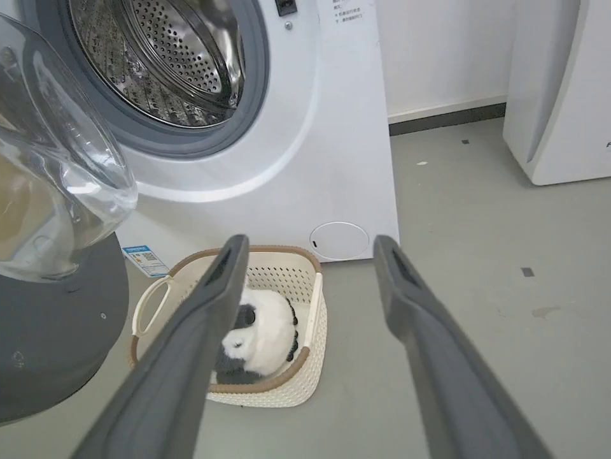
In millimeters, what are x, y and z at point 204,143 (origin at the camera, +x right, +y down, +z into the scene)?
(-163, -139, 501)

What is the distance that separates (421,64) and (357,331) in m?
0.706

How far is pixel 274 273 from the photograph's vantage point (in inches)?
23.16

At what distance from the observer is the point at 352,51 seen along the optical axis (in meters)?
0.364

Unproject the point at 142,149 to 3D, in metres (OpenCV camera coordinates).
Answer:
(-0.276, -0.136, 0.522)

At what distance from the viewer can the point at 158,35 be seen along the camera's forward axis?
2.340ft

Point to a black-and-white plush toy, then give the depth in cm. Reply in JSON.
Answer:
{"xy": [257, 334], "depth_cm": 45.3}

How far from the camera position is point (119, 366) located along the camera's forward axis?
0.639m

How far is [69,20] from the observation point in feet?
1.458

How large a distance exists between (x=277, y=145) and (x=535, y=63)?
0.514m

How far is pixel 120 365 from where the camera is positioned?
0.641 meters

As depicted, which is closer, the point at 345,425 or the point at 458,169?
the point at 345,425

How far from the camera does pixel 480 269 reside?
1.921 feet

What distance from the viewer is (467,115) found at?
2.958 feet

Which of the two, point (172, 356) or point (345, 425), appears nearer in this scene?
point (172, 356)

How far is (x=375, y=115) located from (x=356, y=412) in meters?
0.435

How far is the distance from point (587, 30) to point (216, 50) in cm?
72.2

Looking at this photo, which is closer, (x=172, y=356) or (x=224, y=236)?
(x=172, y=356)
